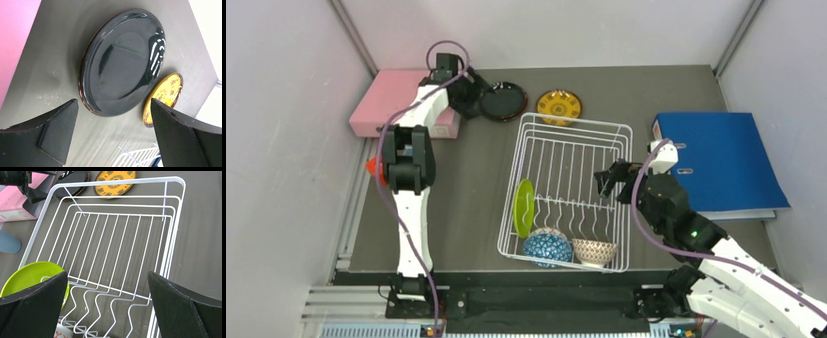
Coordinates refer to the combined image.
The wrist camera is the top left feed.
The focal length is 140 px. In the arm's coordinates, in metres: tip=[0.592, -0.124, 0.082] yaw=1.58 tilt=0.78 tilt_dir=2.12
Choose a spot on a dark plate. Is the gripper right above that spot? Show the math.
Dark plate: at (123, 61)
Spot straight below the gripper: (94, 87)
Gap right in the image ≈ 0.052 m
Gap up in the image ≈ 0.024 m
Image right, in the arm's axes = (cos(yaw), sin(yaw)) = (cos(1.58), sin(1.58)) = (-0.009, 1.000)
Image up, in the arm's axes = (-sin(yaw), cos(yaw)) = (-1.000, -0.009)
Move = gap right × image right + gap up × image up = 0.052 × (-0.009, 1.000) + 0.024 × (-1.000, -0.009) = (-0.024, 0.052) m
New position = tip + move = (0.592, -0.124) + (-0.024, 0.052) = (0.568, -0.072) m
Distance to move = √((-0.024)² + 0.052²) = 0.057 m
Lined up (within 0.02 m)? 0.057 ≥ 0.02, so no
